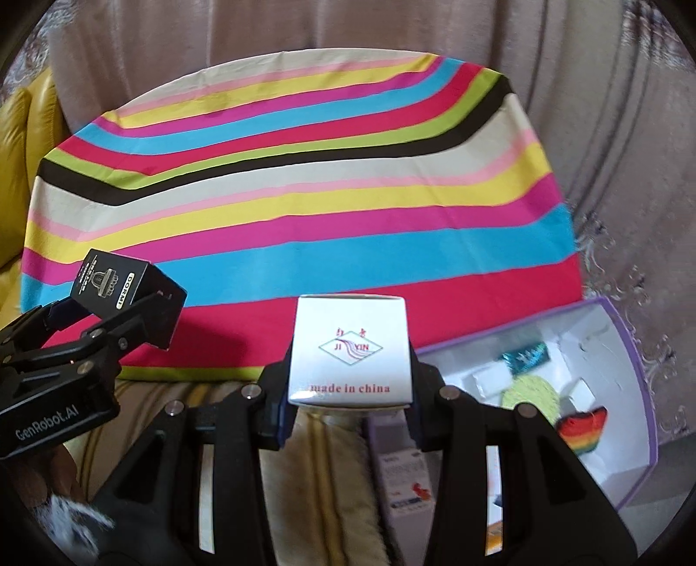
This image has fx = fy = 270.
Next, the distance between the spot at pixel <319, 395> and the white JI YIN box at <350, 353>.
17 millimeters
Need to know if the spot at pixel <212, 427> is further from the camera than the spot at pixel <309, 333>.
no
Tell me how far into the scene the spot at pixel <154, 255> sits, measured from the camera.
258 millimeters
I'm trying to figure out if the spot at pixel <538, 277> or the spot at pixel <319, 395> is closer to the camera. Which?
the spot at pixel <319, 395>
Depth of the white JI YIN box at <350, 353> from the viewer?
85 millimeters
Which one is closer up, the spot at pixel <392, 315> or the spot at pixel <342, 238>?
the spot at pixel <392, 315>
